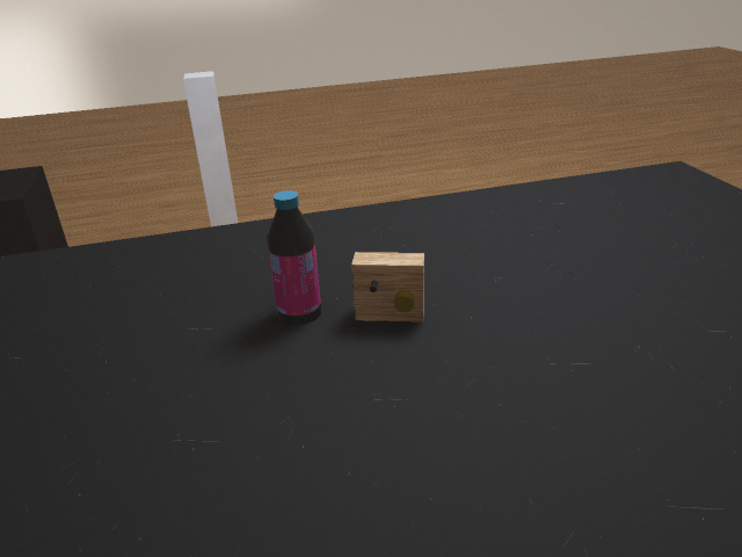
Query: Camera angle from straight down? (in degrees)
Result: About 60 deg.
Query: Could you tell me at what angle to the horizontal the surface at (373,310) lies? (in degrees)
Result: About 90 deg.
